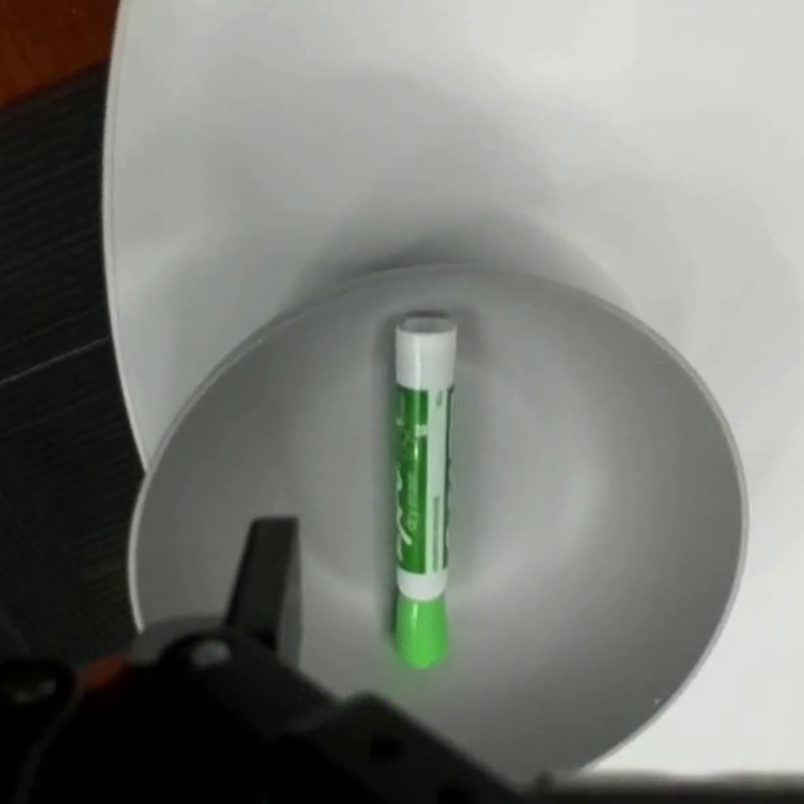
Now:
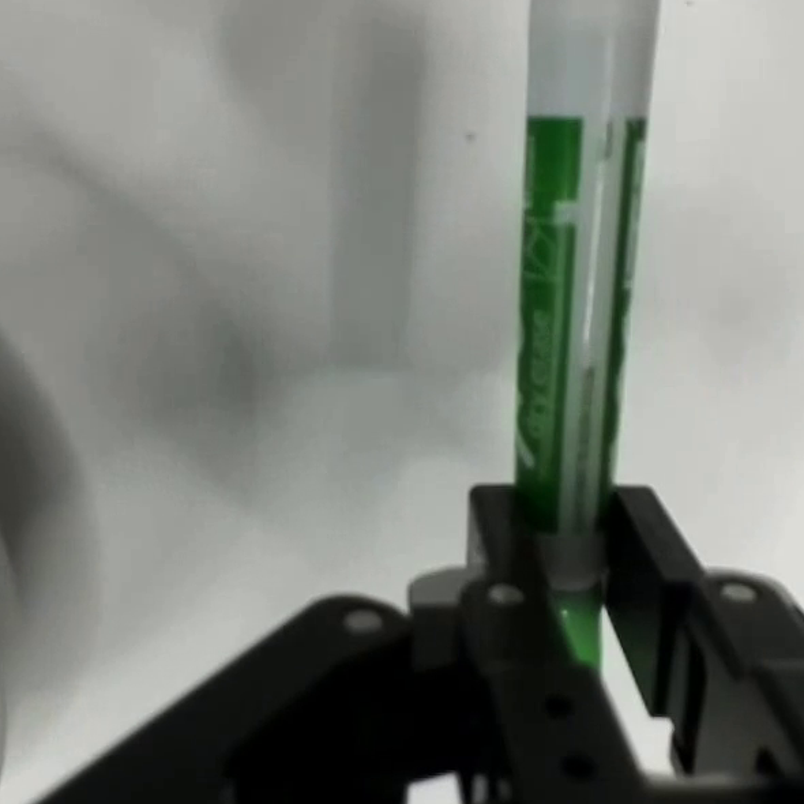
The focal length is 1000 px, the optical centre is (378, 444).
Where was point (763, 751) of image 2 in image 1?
on the gripper
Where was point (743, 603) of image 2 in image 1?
on the gripper
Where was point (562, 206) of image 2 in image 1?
moved
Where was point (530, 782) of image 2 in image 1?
on the gripper
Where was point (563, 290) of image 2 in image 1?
moved
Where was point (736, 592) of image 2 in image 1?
on the gripper
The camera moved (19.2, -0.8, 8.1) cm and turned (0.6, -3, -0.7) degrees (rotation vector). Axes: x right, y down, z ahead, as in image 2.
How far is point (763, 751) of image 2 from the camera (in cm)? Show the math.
In image 1: it moves with the camera, so can't triangulate
Depth by eye ≈ 9.9 cm
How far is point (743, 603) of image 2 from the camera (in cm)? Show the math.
In image 1: it moves with the camera, so can't triangulate
Depth by eye ≈ 12.6 cm
